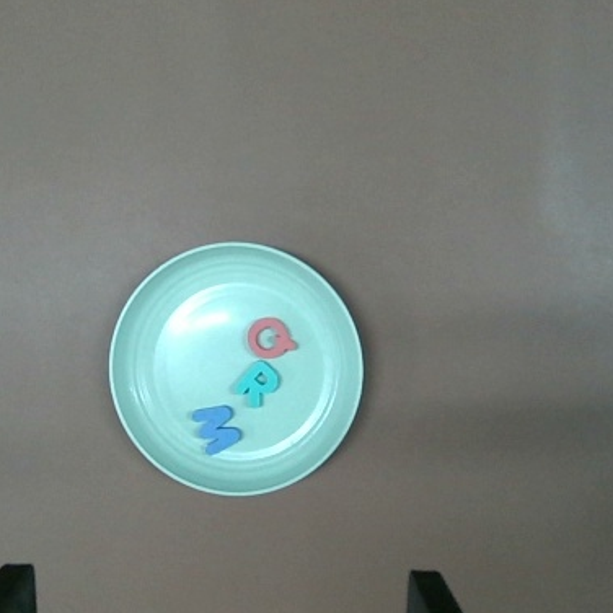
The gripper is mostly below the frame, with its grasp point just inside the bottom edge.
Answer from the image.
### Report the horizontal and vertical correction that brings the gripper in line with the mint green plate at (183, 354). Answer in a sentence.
Move 5.5 cm left and 3.7 cm up to align with the mint green plate.

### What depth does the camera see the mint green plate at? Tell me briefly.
Maybe 51.8 cm.

